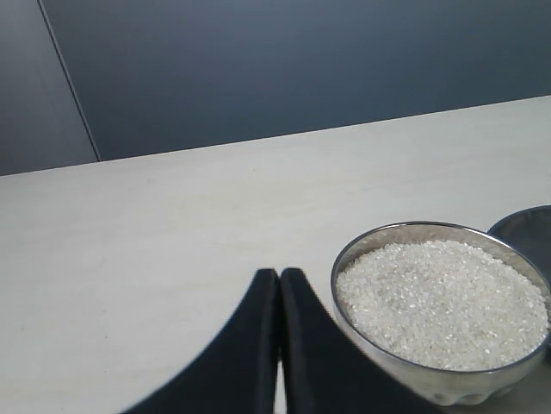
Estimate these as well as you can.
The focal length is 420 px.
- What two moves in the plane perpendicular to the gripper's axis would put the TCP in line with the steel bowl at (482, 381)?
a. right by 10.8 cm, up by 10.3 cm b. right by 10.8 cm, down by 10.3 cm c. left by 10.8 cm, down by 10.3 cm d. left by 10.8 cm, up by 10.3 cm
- b
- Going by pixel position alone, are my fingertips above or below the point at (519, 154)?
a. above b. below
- b
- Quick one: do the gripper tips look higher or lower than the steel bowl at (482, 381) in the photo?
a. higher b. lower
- a
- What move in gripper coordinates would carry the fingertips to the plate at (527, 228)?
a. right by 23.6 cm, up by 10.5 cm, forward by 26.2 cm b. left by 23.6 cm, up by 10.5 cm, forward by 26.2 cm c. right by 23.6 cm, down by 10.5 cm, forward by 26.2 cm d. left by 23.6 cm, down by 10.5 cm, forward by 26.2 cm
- c
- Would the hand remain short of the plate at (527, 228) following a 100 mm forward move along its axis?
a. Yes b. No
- a
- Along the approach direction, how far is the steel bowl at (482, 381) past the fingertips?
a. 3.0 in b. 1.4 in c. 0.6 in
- a
